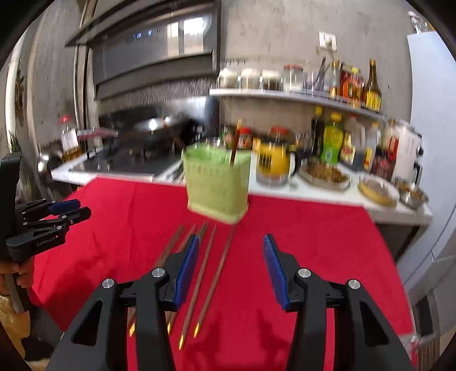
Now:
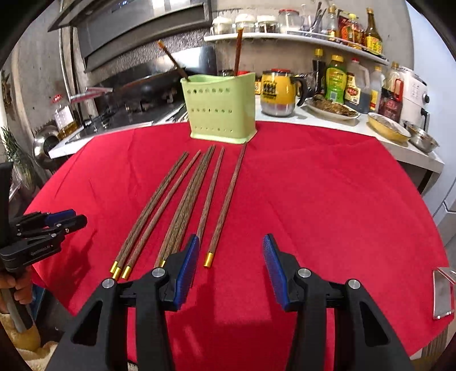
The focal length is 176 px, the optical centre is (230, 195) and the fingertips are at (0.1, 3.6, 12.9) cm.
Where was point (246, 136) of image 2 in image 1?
[237, 214]
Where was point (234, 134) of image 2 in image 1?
[227, 212]
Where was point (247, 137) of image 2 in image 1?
[238, 214]
